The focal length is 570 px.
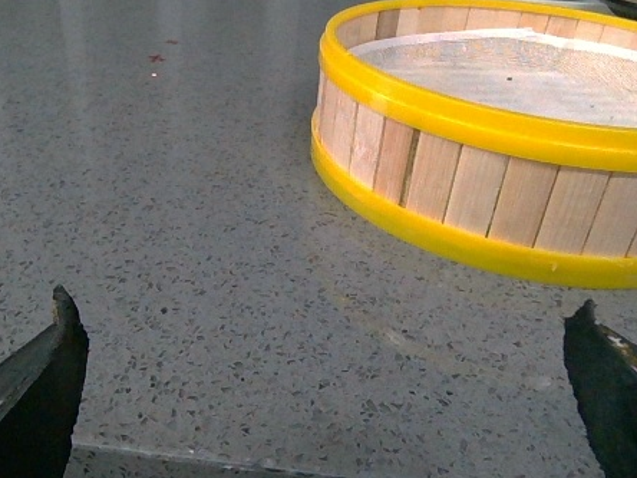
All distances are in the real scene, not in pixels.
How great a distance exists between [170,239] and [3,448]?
0.574 feet

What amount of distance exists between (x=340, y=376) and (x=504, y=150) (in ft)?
0.334

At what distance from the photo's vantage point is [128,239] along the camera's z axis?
0.239 meters

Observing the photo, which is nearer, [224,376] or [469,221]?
[224,376]

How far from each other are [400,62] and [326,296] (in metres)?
0.209

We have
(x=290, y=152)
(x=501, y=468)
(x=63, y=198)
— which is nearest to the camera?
(x=501, y=468)

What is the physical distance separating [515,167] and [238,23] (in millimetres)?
429

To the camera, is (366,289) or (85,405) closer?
(85,405)

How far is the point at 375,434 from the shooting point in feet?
0.564

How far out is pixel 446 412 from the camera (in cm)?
18.1

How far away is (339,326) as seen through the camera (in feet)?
0.682

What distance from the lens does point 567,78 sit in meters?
0.382

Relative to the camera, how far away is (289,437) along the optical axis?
0.168 meters

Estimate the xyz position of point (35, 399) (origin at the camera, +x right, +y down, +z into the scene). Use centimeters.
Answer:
(-3.9, 2.2, 7.7)

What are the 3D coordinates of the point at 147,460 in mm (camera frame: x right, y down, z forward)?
(-48, 62, 160)

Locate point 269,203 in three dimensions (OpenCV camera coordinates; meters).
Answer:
(-0.024, -0.017, 0.276)

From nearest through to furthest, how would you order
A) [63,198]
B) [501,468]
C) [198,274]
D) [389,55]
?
[501,468]
[198,274]
[63,198]
[389,55]

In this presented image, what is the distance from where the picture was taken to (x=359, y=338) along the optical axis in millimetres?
204

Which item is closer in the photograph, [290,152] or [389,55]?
[290,152]

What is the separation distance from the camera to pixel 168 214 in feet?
0.848

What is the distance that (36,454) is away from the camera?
80 millimetres

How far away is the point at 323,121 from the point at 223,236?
84 millimetres

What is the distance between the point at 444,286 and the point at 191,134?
17.9 cm
